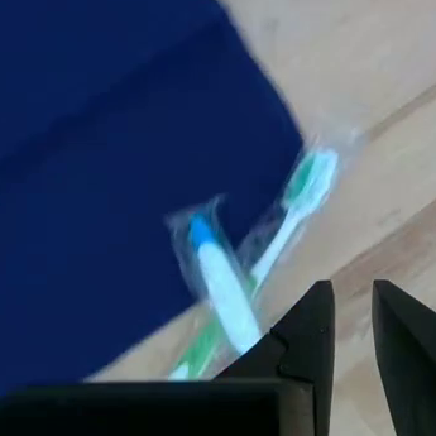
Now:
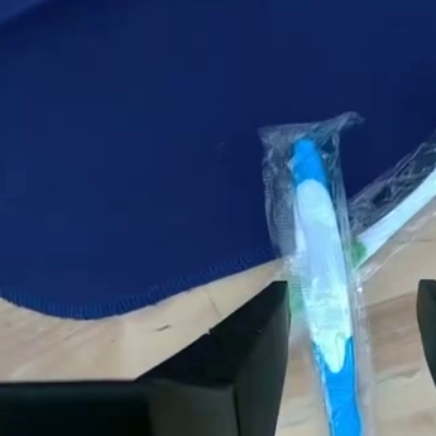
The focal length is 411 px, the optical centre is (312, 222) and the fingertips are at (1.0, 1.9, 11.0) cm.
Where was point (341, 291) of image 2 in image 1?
[247, 312]
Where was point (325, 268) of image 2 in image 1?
[232, 300]
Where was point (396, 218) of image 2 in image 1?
[271, 252]
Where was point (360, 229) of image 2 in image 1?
[249, 266]
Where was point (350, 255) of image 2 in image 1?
[248, 286]
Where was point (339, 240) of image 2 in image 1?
[236, 278]
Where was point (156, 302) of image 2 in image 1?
[109, 363]
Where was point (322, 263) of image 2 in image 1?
[230, 297]
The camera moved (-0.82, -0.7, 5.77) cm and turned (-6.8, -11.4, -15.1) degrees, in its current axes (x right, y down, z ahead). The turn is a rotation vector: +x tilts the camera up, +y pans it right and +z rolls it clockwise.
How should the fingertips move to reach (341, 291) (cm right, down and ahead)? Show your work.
In image 1: (247, 312)
Lens distortion: small
With the camera's turn undone = (247, 312) rotated by (6.8, 11.4, 15.1) degrees = (315, 253)
Parallax in y = 253 - 291 = -38 px
Pixels from centre = 253 - 222 = 31 px
Depth = (focal length * move down - pixels from centre * move ahead) / parallax = (411 * (-0.7) - 31 * 5.77) / (-38) = (-287.7 - 178.87) / (-38) = -466.57 / (-38) = 12.3 cm
Right of the camera = (x - centre x) * depth / focal length = (341 - 312) * 12.3 / 411 = 0.9 cm
Down from the camera = (y - centre y) * depth / focal length = (291 - 222) * 12.3 / 411 = 2.1 cm
From the fingertips = (right, down, depth) - fingertips = (0.9, 2.1, 12.3) - (1.0, 1.9, 11.0) = (-0.1, 0.2, 1.3) cm
Between the fingers? maybe
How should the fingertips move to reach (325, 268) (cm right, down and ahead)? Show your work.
In image 1: (232, 300)
Lens distortion: small
With the camera's turn undone = (232, 300) rotated by (6.8, 11.4, 15.1) degrees = (304, 238)
Parallax in y = 238 - 268 = -30 px
Pixels from centre = 238 - 222 = 16 px
Depth = (focal length * move down - pixels from centre * move ahead) / parallax = (411 * (-0.7) - 16 * 5.77) / (-30) = (-287.7 - 92.32) / (-30) = -380.02 / (-30) = 12.7 cm
Right of the camera = (x - centre x) * depth / focal length = (325 - 312) * 12.7 / 411 = 0.4 cm
Down from the camera = (y - centre y) * depth / focal length = (268 - 222) * 12.7 / 411 = 1.4 cm
From the fingertips = (right, down, depth) - fingertips = (0.4, 1.4, 12.7) - (1.0, 1.9, 11.0) = (-0.6, -0.5, 1.7) cm
Between the fingers? no
